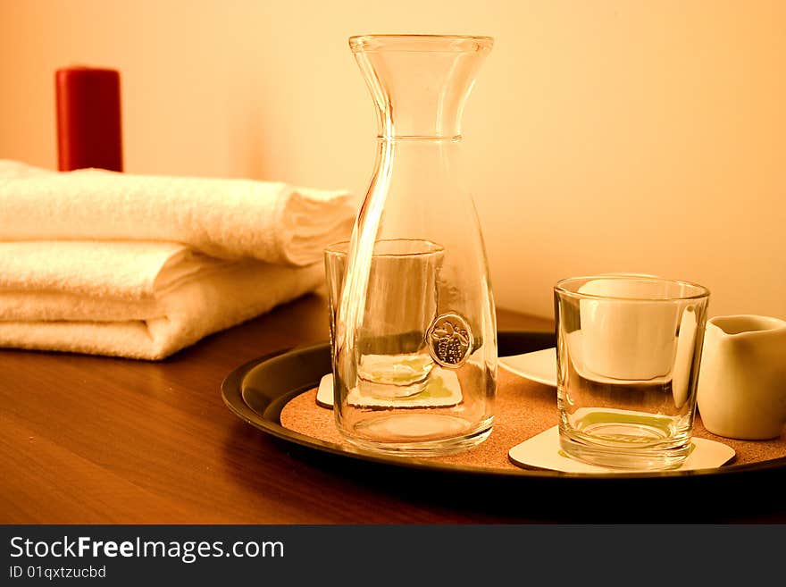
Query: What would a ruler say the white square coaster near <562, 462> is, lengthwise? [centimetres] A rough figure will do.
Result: about 13 cm
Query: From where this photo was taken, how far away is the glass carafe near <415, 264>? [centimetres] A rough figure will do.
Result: about 82 cm
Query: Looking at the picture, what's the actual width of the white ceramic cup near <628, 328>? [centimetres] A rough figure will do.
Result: about 6 cm
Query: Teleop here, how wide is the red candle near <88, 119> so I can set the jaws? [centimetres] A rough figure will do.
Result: about 7 cm
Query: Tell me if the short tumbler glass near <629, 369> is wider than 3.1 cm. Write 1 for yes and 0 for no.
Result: 1
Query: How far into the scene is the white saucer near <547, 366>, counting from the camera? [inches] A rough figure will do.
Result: about 39 in
